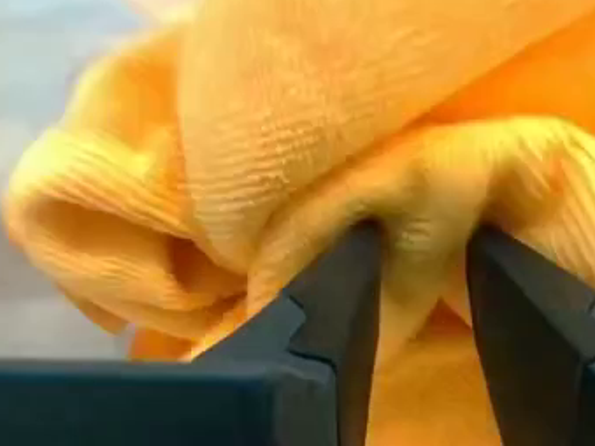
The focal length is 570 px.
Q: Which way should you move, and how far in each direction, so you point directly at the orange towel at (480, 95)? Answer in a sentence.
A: The offset is 8 millimeters to the right and 30 millimeters up.
